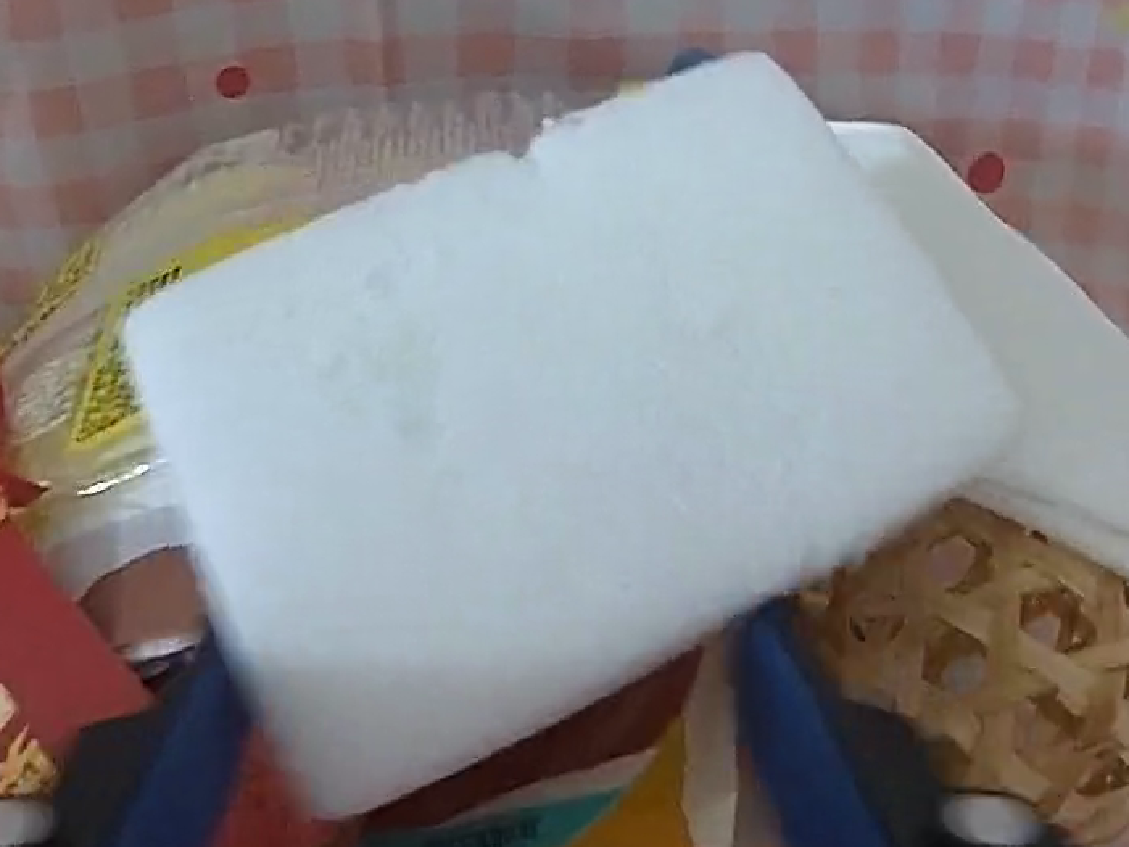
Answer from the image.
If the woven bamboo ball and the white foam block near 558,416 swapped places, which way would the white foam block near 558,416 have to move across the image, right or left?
right

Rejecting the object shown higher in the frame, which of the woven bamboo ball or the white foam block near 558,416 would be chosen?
the woven bamboo ball

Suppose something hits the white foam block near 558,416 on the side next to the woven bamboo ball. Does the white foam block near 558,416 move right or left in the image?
left

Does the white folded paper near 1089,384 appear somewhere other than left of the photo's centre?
yes

